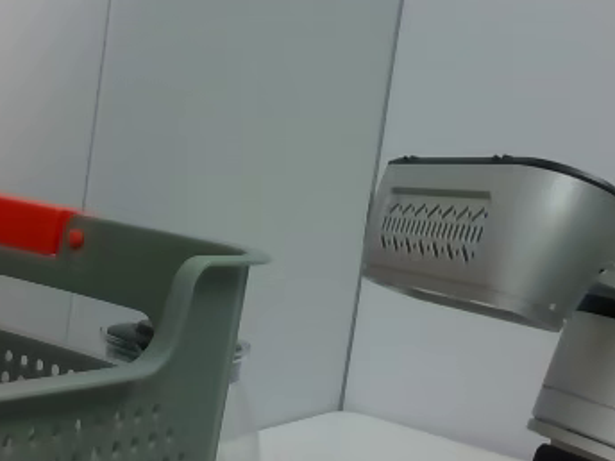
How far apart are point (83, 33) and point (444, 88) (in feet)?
1.426

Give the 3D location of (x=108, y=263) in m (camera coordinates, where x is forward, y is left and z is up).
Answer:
(0.488, 0.090, -0.015)

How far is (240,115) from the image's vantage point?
33.00 inches

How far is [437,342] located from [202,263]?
66.2cm

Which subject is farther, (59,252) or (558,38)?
(558,38)

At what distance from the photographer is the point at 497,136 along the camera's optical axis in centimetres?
99.6

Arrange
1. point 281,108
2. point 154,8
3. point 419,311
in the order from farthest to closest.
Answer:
1. point 419,311
2. point 281,108
3. point 154,8

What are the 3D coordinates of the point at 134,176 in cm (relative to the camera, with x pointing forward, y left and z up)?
(74.0, 11.8, 3.8)

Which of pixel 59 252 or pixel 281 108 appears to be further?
pixel 281 108

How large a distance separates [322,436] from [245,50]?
0.336m

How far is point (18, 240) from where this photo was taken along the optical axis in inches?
20.22

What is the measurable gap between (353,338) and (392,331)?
0.040m

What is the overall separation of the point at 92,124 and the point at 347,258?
38.2 centimetres

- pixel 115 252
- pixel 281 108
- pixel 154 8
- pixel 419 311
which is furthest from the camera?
pixel 419 311

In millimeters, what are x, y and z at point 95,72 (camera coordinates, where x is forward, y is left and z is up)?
(693, 136, 102)

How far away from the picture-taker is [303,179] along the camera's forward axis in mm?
933

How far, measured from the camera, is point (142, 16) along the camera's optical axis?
0.724 meters

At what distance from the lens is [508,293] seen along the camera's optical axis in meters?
0.376

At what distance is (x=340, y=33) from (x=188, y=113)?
0.223 metres

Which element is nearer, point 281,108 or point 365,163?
point 281,108

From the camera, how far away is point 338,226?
99.7 centimetres

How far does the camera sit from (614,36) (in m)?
0.955

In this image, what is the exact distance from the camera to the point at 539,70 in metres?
0.981
